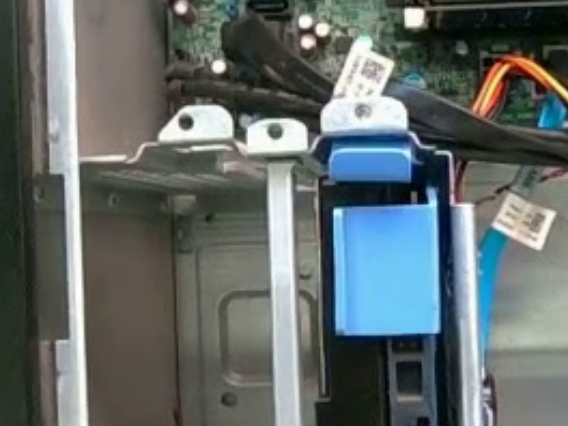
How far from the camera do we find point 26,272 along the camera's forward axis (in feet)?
0.541

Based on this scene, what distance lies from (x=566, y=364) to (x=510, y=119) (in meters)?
0.097

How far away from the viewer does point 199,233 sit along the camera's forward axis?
333mm

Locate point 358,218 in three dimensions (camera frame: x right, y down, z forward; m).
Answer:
(0.015, 0.001, 0.171)

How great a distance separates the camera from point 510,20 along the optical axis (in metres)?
0.287

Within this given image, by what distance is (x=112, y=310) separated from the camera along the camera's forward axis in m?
0.257

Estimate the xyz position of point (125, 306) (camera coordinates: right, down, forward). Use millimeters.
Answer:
(-48, 29, 270)

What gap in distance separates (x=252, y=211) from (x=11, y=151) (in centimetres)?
17.0

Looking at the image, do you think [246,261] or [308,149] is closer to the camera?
[308,149]

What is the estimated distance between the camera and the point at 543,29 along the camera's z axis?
0.978ft

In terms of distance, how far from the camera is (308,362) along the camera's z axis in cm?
17.6

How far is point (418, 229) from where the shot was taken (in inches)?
6.71

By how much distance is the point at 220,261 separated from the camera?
0.332 m

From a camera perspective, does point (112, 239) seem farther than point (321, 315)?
Yes

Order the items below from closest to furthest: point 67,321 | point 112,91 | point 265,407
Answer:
point 67,321, point 112,91, point 265,407

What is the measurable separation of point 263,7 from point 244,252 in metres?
0.092

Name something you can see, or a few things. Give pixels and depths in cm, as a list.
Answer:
- disk (418, 405): 17.4 cm

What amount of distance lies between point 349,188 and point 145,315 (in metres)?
0.135
